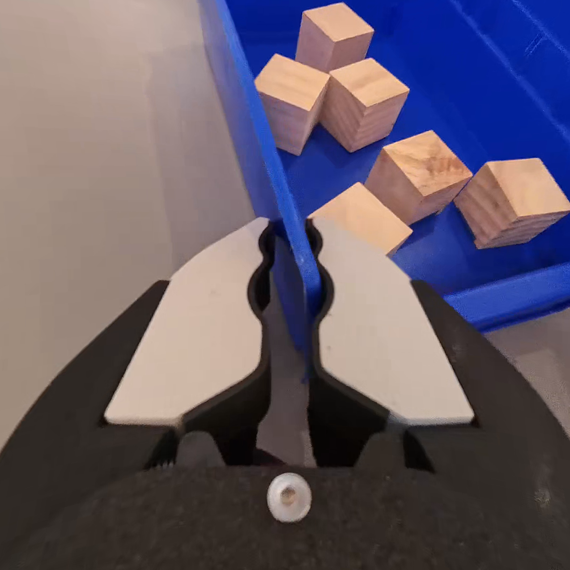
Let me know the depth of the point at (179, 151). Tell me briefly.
Looking through the camera, the point at (179, 151) is about 23.1 cm away.

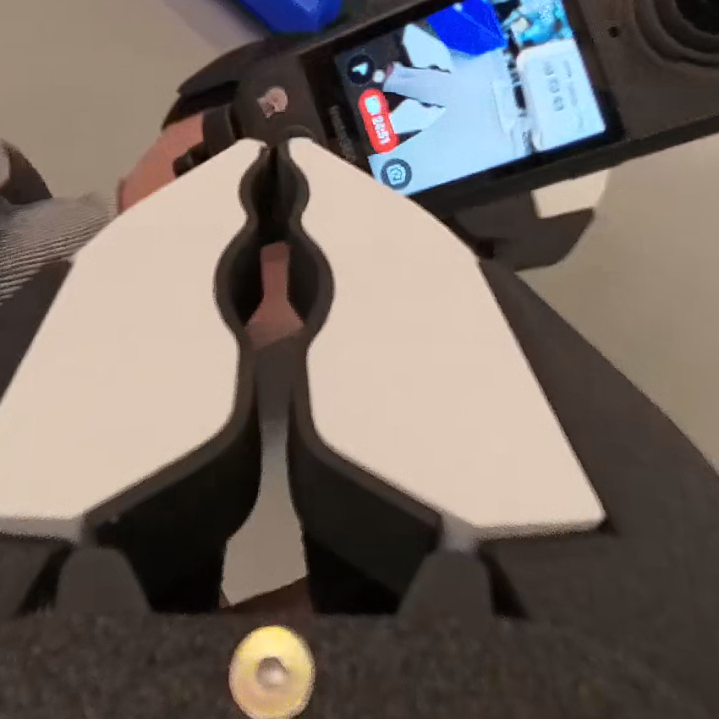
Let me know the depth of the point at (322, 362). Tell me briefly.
Looking through the camera, the point at (322, 362) is about 8.2 cm away.

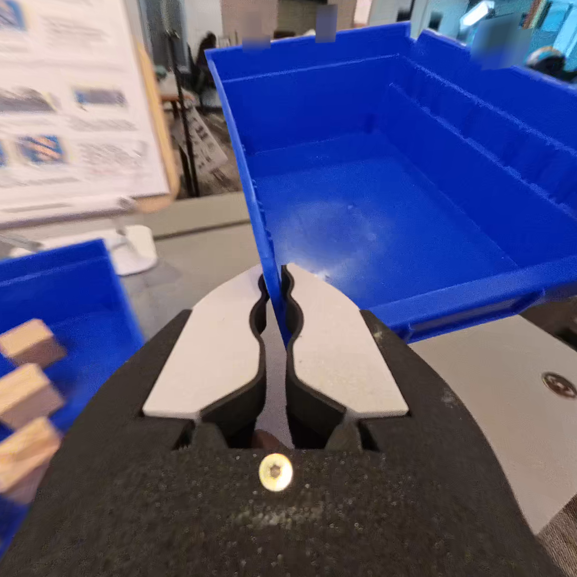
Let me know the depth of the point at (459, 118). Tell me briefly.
Looking through the camera, the point at (459, 118) is about 23.6 cm away.

